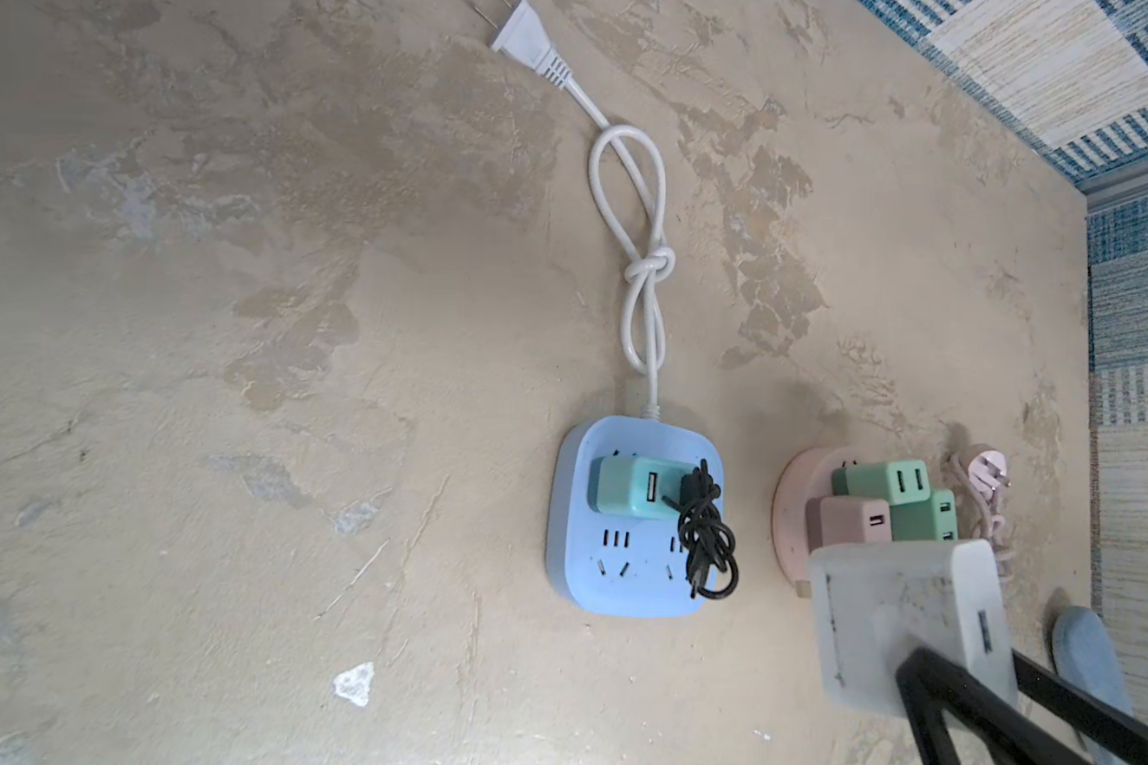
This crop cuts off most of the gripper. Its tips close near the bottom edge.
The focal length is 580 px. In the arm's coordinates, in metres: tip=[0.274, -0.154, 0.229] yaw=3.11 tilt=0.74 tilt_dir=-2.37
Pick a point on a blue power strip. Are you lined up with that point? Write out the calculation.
Blue power strip: at (611, 556)
Spot straight below the gripper: (407, 547)
Offset right in the picture ≈ 0.098 m
Offset up in the picture ≈ -0.010 m
Picture right, in the arm's axes = (cos(yaw), sin(yaw)) = (cos(3.11), sin(3.11)) = (-1.000, 0.032)
Picture up, in the arm's axes = (-sin(yaw), cos(yaw)) = (-0.032, -1.000)
Move = offset right * picture right + offset up * picture up = 0.098 * (-1.000, 0.032) + (-0.010) * (-0.032, -1.000) = (-0.098, 0.013) m
Target = tip + move = (0.274, -0.154) + (-0.098, 0.013) = (0.176, -0.141) m
Distance to move = sqrt((-0.098)^2 + 0.013^2) = 0.099 m
Lined up (within 0.02 m)? 0.099 >= 0.02, so no
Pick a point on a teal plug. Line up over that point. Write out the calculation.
Teal plug: at (635, 484)
Spot straight below the gripper: (407, 547)
Offset right in the picture ≈ 0.101 m
Offset up in the picture ≈ 0.027 m
Picture right, in the arm's axes = (cos(yaw), sin(yaw)) = (cos(3.11), sin(3.11)) = (-1.000, 0.032)
Picture up, in the arm's axes = (-sin(yaw), cos(yaw)) = (-0.032, -1.000)
Move = offset right * picture right + offset up * picture up = 0.101 * (-1.000, 0.032) + 0.027 * (-0.032, -1.000) = (-0.102, -0.024) m
Target = tip + move = (0.274, -0.154) + (-0.102, -0.024) = (0.172, -0.178) m
Distance to move = sqrt((-0.102)^2 + (-0.024)^2) = 0.105 m
Already lined up (within 0.02 m)? 0.105 >= 0.02, so no
